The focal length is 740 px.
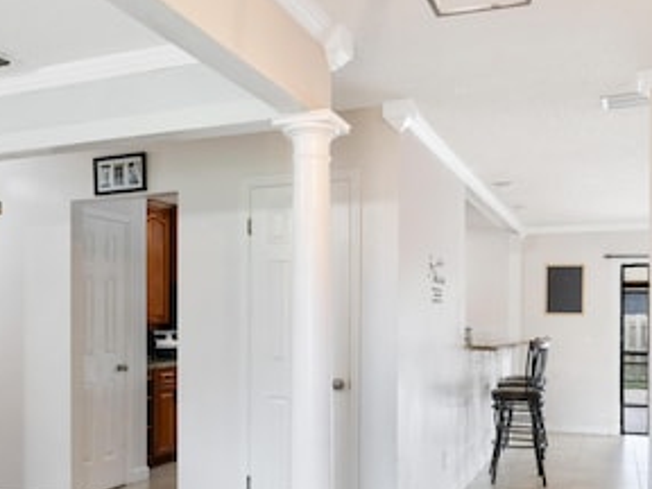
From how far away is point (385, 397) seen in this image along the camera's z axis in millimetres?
3721

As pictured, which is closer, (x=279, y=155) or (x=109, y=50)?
(x=109, y=50)

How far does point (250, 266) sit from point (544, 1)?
2.01 metres

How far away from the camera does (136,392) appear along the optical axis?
520 centimetres

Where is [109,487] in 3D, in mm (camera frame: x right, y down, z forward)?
(-1477, 1661, 4851)

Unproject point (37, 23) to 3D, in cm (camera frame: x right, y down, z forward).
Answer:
(-108, -81, 284)

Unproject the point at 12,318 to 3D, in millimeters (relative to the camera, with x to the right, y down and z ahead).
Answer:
(-2008, 478, 4659)

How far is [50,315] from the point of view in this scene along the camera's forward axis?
14.9 feet

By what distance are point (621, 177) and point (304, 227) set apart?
3.66 m

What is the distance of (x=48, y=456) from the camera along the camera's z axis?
14.5 ft

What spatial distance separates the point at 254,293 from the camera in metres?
3.97

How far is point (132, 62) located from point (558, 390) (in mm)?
6528

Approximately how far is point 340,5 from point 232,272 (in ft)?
5.81

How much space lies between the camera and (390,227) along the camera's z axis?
378 centimetres

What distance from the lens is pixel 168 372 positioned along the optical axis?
5.89 metres

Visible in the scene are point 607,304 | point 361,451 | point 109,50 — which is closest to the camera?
point 109,50

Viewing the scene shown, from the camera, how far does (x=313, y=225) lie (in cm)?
274

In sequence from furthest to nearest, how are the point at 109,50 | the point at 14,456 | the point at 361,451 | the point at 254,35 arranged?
the point at 14,456, the point at 361,451, the point at 109,50, the point at 254,35

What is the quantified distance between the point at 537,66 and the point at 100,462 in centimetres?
359

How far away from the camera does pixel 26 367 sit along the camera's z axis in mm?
4559

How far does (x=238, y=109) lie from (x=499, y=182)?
333cm

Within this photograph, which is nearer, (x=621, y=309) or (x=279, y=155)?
(x=279, y=155)

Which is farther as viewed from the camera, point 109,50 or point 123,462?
point 123,462
